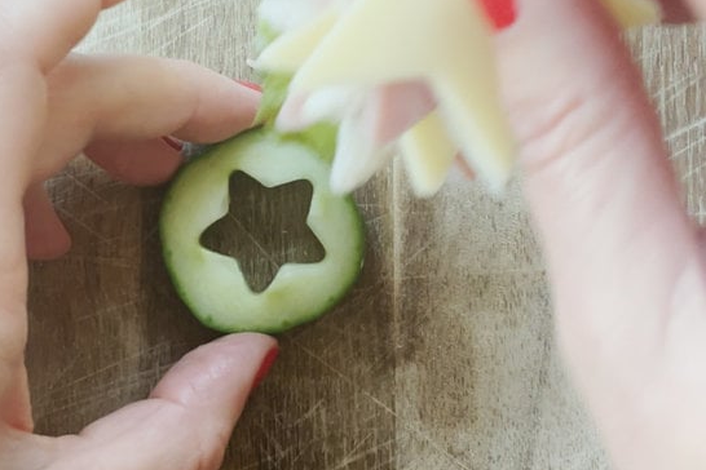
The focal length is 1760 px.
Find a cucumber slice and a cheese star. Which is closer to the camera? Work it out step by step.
Cucumber slice: at (224, 273), depth ~ 37.0 cm
Cheese star: at (417, 18), depth ~ 28.1 cm
Comparison: 28.1 < 37.0
Answer: cheese star
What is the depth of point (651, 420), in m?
0.276
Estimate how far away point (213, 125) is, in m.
0.365
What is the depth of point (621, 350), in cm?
27.7
